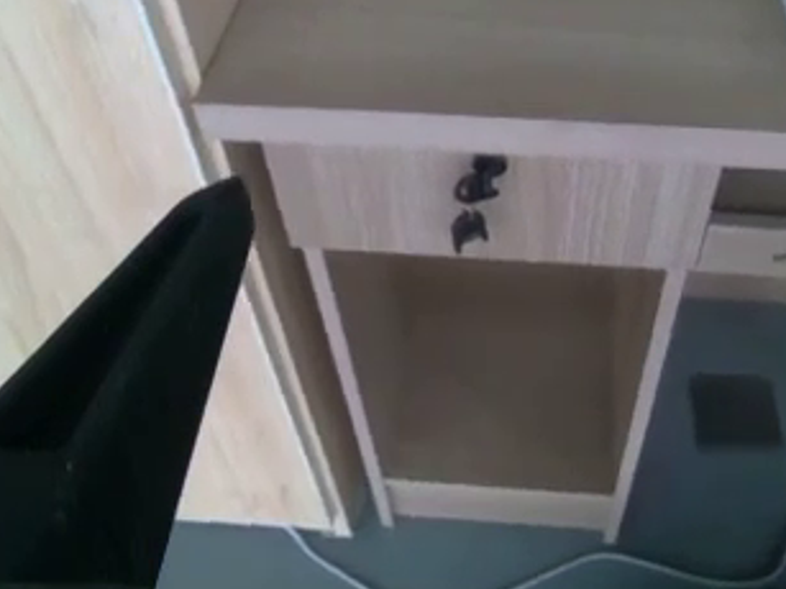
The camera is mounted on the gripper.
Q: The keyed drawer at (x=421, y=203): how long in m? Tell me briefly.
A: The actual length of the keyed drawer at (x=421, y=203) is close to 0.282 m.
